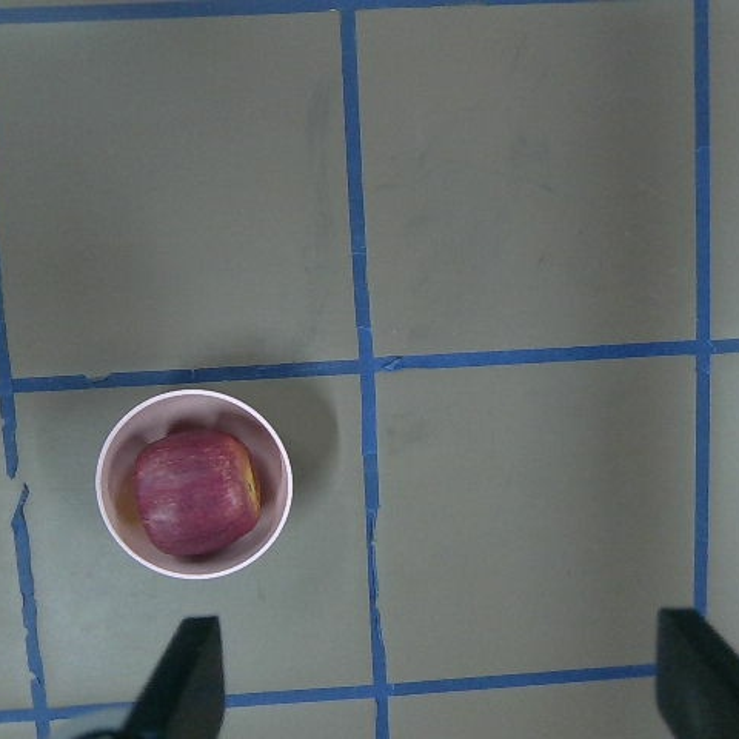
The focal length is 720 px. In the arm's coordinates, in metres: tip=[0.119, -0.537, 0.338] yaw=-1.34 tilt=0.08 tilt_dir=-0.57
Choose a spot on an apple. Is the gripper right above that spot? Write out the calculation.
Apple: at (196, 485)
Going straight down, the gripper lands at: (377, 430)
Offset right in the image ≈ -0.112 m
Offset up in the image ≈ -0.022 m
Image right, in the arm's axes = (cos(yaw), sin(yaw)) = (cos(-1.34), sin(-1.34)) = (0.229, -0.973)
Image up, in the arm's axes = (-sin(yaw), cos(yaw)) = (0.973, 0.229)
Move = offset right × image right + offset up × image up = -0.112 × (0.229, -0.973) + (-0.022) × (0.973, 0.229) = (-0.047, 0.104) m
New position = tip + move = (0.119, -0.537) + (-0.047, 0.104) = (0.072, -0.433) m
Distance to move = √((-0.047)² + 0.104²) = 0.114 m
Lined up (within 0.02 m)? 0.114 ≥ 0.02, so no
